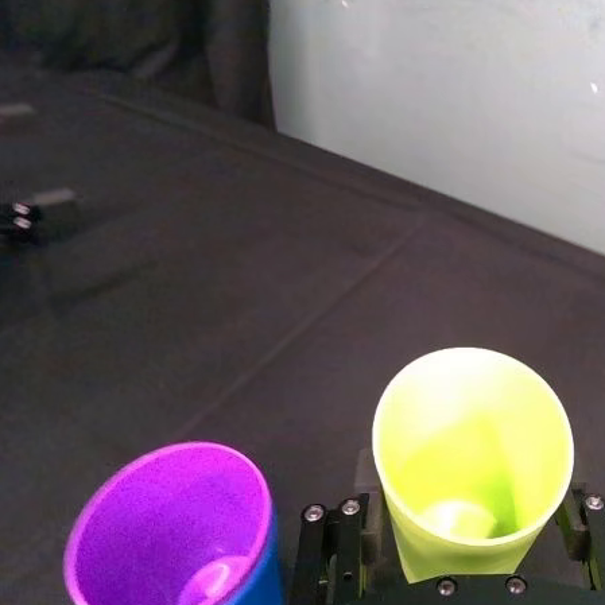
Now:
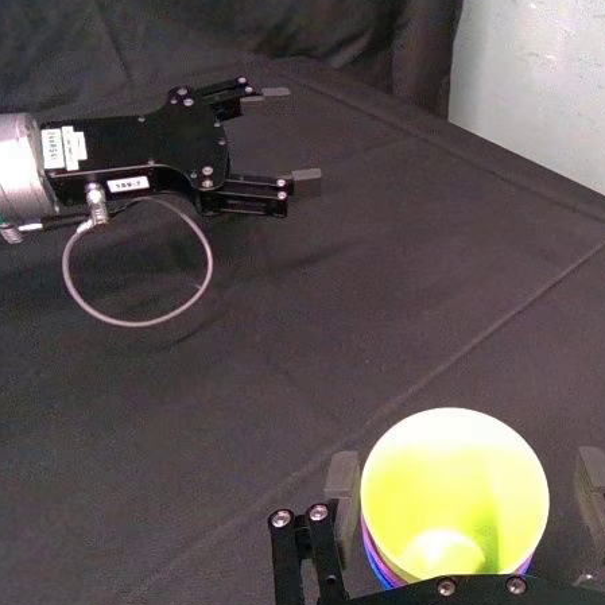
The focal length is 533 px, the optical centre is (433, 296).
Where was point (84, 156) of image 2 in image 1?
out of view
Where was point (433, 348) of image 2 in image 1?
[235, 360]
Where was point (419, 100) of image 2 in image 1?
[241, 107]
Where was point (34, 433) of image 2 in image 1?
out of view
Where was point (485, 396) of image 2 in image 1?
[289, 401]
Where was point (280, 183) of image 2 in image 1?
[22, 210]
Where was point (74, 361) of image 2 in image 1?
out of view
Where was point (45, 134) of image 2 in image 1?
out of view
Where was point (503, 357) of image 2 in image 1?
[308, 358]
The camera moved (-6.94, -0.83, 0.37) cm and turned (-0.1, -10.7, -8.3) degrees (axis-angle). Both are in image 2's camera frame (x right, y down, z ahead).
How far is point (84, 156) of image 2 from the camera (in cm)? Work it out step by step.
In image 1: out of view, so can't triangulate
Estimated depth ≈ 29.8 cm
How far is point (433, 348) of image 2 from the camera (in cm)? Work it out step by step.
In image 1: (235, 360)
Lens distortion: small
With the camera's turn undone = (235, 360) rotated by (0.1, 10.7, 8.3) degrees = (335, 335)
Shift in x = 335 - 433 = -98 px
Pixels from centre = 335 - 433 = -98 px
Depth = (focal length · move right - pixels from centre · move ahead) / shift = (533 · (-6.94) - (-98) · 0.37) / (-98) = (-3699.02 - (-36.26)) / (-98) = -3662.76 / (-98) = 37.4 cm
